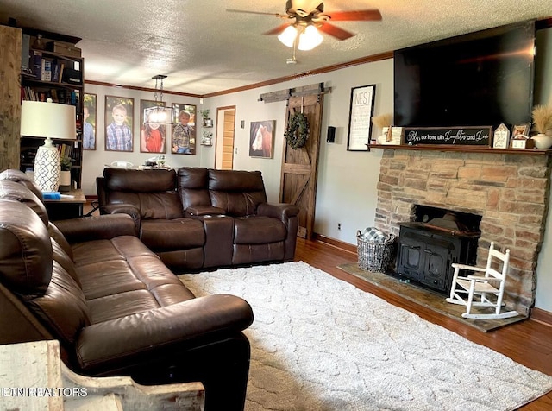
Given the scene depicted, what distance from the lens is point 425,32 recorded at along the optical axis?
12.3 feet

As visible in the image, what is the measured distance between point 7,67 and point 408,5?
360 centimetres

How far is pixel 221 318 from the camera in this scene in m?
1.49

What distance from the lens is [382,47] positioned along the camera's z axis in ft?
14.2

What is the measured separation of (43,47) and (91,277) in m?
3.58

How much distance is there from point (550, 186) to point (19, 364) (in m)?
3.72

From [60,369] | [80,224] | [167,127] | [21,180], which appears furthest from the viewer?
[167,127]

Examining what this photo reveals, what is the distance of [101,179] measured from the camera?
4.23 metres

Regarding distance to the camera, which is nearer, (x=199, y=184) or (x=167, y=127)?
(x=199, y=184)

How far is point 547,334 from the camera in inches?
121

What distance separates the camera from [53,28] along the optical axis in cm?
443

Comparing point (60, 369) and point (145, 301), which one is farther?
point (145, 301)

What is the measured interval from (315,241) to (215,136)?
4.38 metres

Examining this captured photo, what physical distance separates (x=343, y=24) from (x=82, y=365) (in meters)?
3.42

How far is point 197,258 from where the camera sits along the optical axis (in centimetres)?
403

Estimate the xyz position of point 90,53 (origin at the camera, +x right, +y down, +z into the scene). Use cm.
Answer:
(-262, -214, 564)

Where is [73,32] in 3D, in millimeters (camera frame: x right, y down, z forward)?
(-2301, -1967, 4527)

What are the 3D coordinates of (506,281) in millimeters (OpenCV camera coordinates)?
(2009, 657, 3465)

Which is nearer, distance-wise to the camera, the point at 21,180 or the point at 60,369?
the point at 60,369

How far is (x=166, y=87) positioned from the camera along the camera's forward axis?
28.3ft

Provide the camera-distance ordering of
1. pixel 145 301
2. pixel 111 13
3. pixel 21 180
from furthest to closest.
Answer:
pixel 111 13 > pixel 21 180 > pixel 145 301

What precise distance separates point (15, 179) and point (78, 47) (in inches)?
133

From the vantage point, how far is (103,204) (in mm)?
4137
